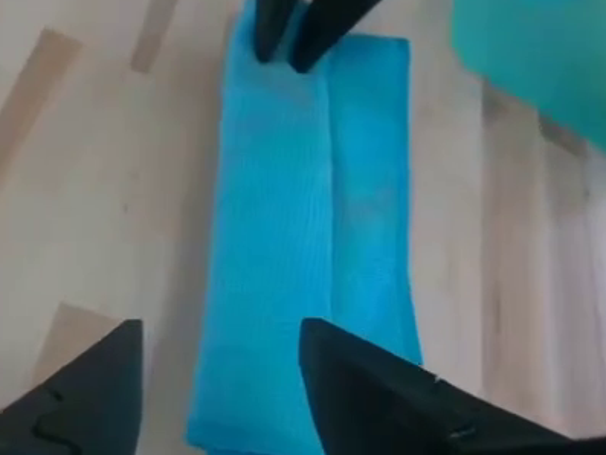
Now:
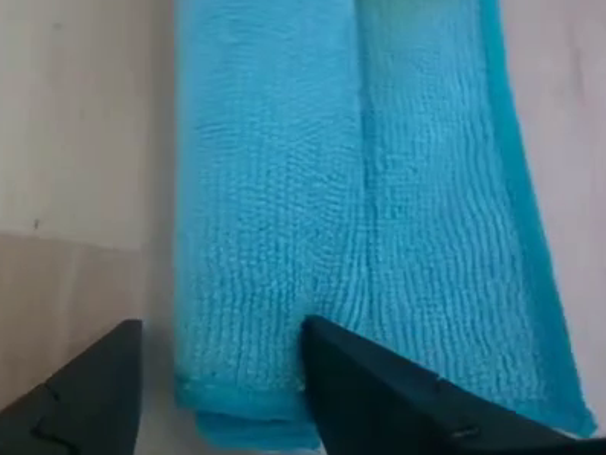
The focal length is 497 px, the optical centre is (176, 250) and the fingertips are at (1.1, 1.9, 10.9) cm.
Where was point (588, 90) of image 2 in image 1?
[456, 287]
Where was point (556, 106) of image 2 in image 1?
[438, 295]
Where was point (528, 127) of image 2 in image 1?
[419, 312]
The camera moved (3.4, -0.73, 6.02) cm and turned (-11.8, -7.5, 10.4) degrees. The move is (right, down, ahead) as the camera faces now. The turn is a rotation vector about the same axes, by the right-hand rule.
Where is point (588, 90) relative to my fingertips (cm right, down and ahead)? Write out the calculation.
Same point in image 1: (456, 287)
Lens distortion: small
With the camera's turn undone = (456, 287) rotated by (11.8, 7.5, -10.4) degrees = (548, 120)
Disparity in x = 548 - 588 = -40 px
Pixels from centre = 548 - 176 = 372 px
Depth = (focal length * move right - pixels from centre * move ahead) / disparity = (497 * 3.4 - 372 * 6.02) / (-40) = (1689.8 - 2239.44) / (-40) = -549.64 / (-40) = 13.7 cm
Right of the camera ≈ 11.5 cm
Down from the camera ≈ -4.5 cm
From the fingertips = (right, down, depth) - fingertips = (11.5, -4.5, 13.7) - (1.1, 1.9, 10.9) = (10.4, -6.4, 2.8) cm
Is that point where the fingertips would close? no
